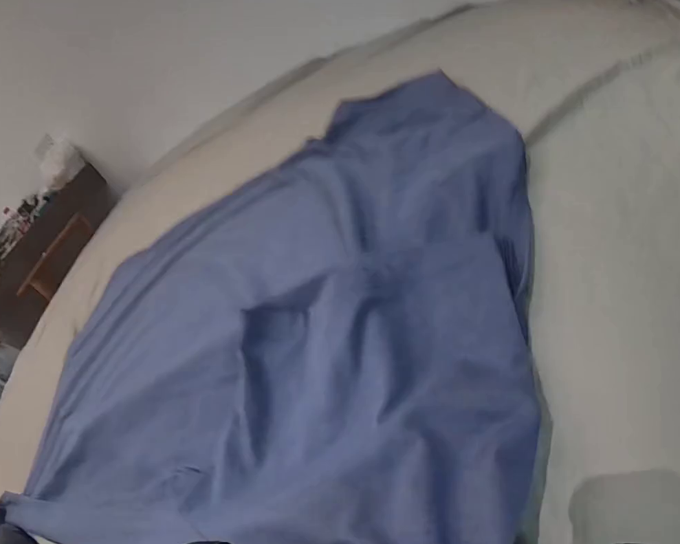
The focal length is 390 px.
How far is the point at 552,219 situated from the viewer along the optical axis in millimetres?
224

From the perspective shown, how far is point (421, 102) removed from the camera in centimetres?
46.6

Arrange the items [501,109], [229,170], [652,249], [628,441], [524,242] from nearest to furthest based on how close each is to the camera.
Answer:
[628,441] → [652,249] → [524,242] → [501,109] → [229,170]

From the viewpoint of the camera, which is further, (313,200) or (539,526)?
(313,200)

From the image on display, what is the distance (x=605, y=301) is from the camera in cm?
16.6

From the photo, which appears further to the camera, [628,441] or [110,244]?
[110,244]

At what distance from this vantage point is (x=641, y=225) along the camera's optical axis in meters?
0.187

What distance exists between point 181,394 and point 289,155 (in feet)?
1.196

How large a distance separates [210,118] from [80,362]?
50.65 inches

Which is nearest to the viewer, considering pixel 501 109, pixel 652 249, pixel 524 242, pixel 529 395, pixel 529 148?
pixel 529 395

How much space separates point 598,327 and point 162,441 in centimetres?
29.7

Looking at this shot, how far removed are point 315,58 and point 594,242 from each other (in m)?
1.375

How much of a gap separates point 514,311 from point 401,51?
0.830 m

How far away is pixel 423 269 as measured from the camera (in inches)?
9.26

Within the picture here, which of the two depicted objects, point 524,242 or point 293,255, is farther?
point 293,255

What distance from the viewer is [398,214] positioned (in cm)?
30.4

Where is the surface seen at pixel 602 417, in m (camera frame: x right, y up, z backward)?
(0.110, -0.057, -0.130)

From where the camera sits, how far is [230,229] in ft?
1.533

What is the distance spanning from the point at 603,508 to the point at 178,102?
1788mm

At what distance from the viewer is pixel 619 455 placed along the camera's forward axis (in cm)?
11.6

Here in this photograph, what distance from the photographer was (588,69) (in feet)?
1.224

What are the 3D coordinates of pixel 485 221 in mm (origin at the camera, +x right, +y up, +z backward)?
(95, 37, -251)

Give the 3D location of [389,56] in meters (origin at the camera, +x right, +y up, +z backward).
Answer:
(0.087, 0.496, -0.823)
